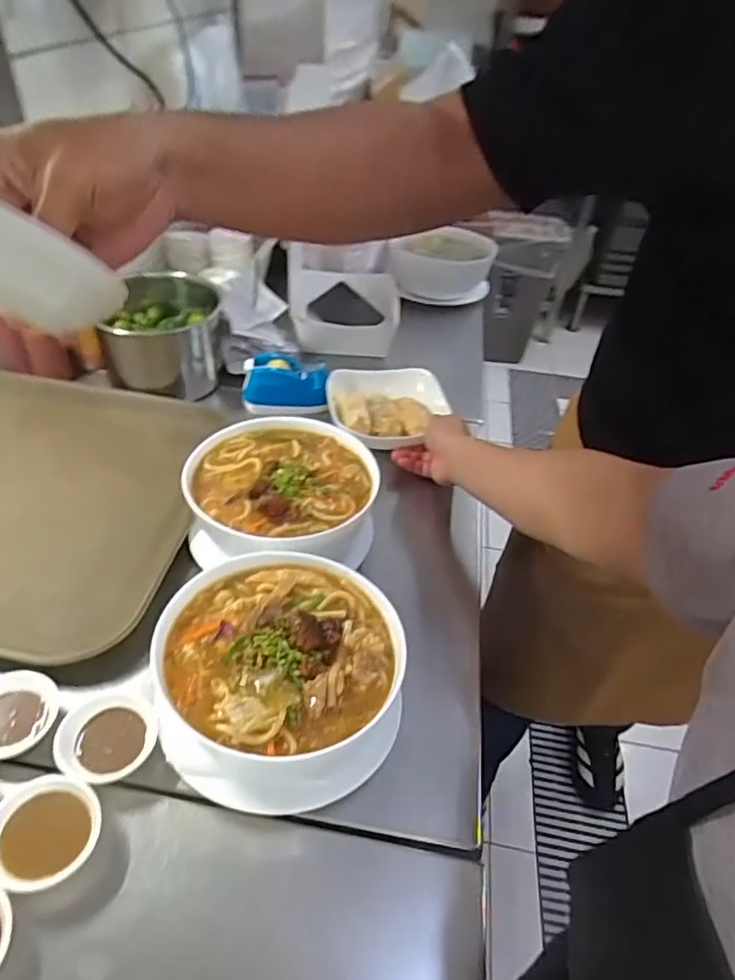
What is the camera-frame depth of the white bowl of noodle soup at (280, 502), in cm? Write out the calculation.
Edges: (181, 490), (379, 490)
Actual size across the line of sight ≈ 20.2 cm
Apparent size = 379 − 181 = 198 px
Focal length ≈ 600 px
Depth = focal length × actual size / apparent size = 600 × 20.2 / 198 = 61.2 cm
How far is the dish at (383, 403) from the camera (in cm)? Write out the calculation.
Edges: (328, 410), (451, 408)
Actual size across the line of sight ≈ 15.5 cm
Apparent size = √((451 − 328)² + (410 − 408)²) = 123 px
Depth = focal length × actual size / apparent size = 600 × 15.5 / 123 = 75.6 cm
